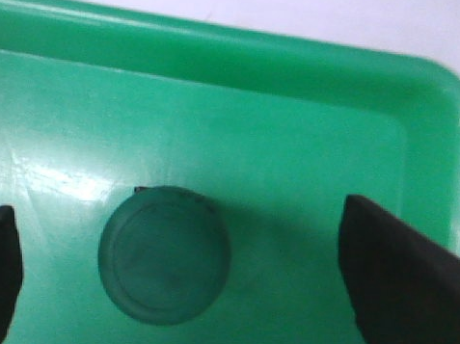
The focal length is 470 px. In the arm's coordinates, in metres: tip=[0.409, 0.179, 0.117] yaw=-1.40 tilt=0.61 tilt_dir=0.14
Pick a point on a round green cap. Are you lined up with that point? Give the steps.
Round green cap: pixel (165, 255)
Where the gripper would land if it went straight down: (186, 236)
Offset right in the picture: about -0.006 m
Offset up in the picture: about -0.005 m
Picture right, in the arm's axes = (cos(yaw), sin(yaw)) = (cos(-1.40), sin(-1.40)) = (0.170, -0.985)
Picture up, in the arm's axes = (-sin(yaw), cos(yaw)) = (0.985, 0.170)
Move = offset right * picture right + offset up * picture up = -0.006 * (0.170, -0.985) + (-0.005) * (0.985, 0.170) = (-0.006, 0.005) m
Goal = tip + move = (0.409, 0.179) + (-0.006, 0.005) = (0.403, 0.184) m
Distance to move = sqrt((-0.006)^2 + 0.005^2) = 0.008 m
Lined up (within 0.02 m)? 0.008 < 0.02, so yes
